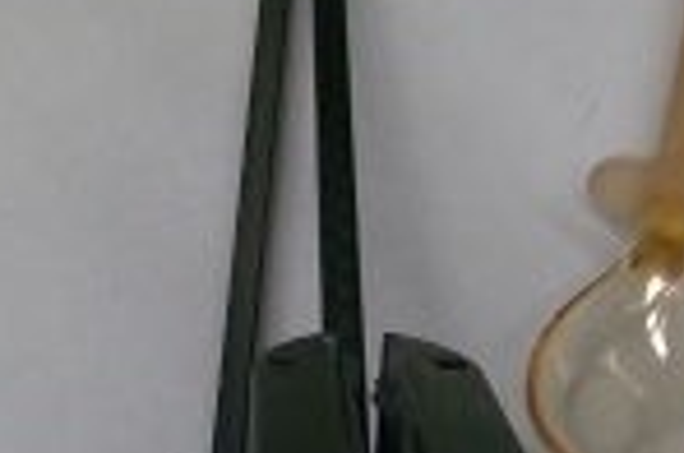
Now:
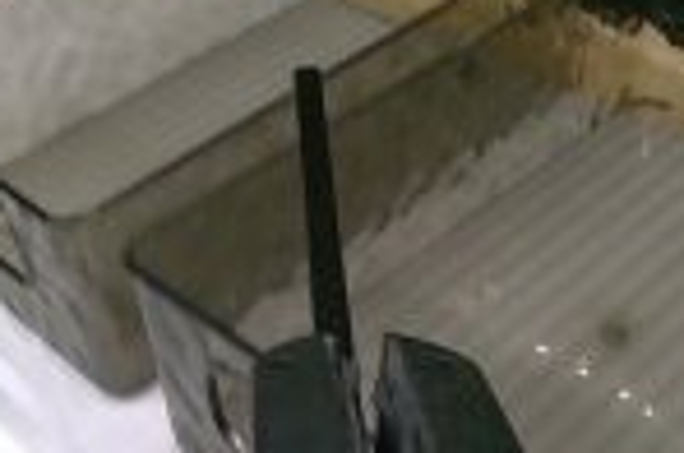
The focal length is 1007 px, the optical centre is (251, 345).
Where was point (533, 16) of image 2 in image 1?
out of view
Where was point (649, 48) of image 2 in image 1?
out of view
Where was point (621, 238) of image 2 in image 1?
out of view
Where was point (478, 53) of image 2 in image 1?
out of view
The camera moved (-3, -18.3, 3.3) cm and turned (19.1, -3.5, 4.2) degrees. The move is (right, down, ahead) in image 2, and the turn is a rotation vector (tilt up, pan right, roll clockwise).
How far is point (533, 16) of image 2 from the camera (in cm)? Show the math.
Same point in image 1: out of view, so can't triangulate
Depth ≈ 33.9 cm
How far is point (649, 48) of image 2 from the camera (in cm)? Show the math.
Same point in image 1: out of view, so can't triangulate
Depth ≈ 39.5 cm
